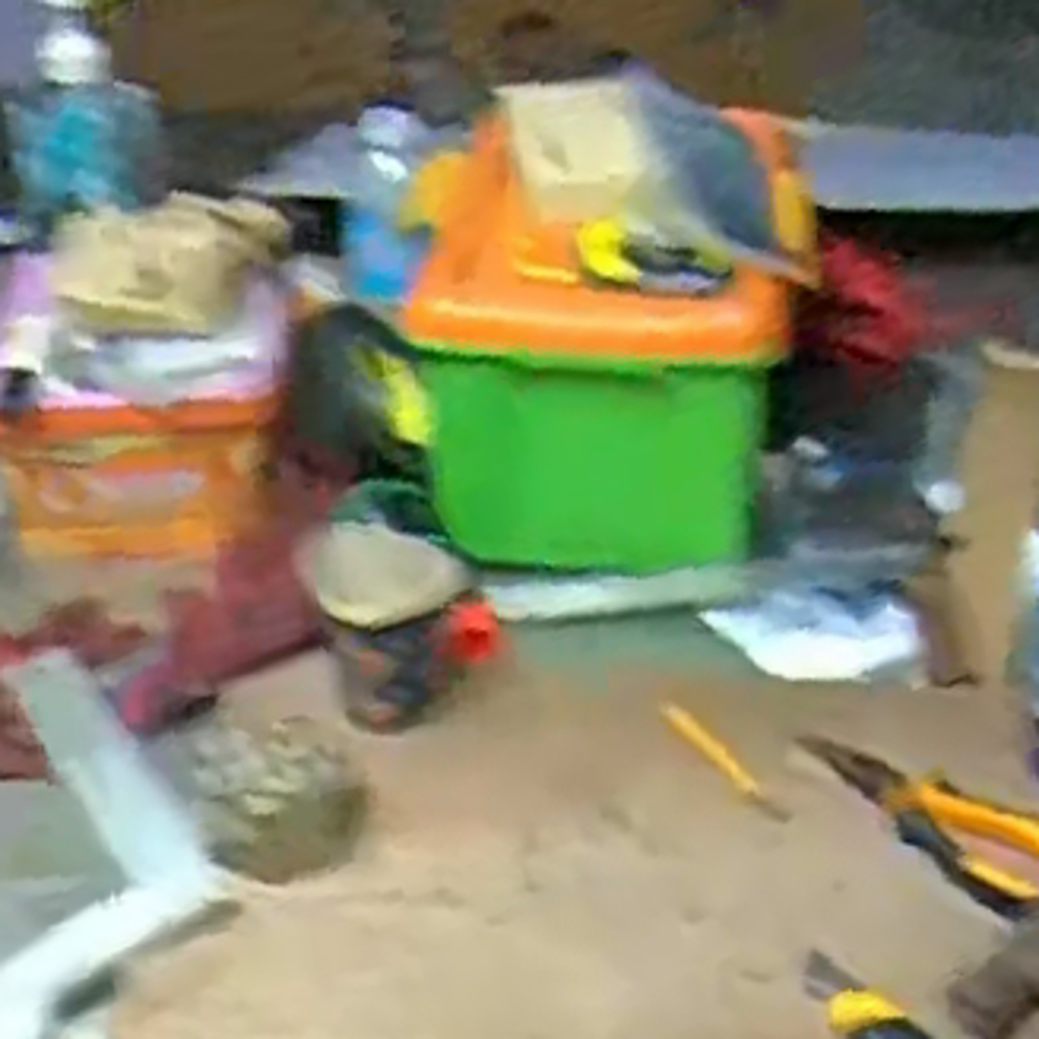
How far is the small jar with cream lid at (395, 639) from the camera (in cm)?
101.3
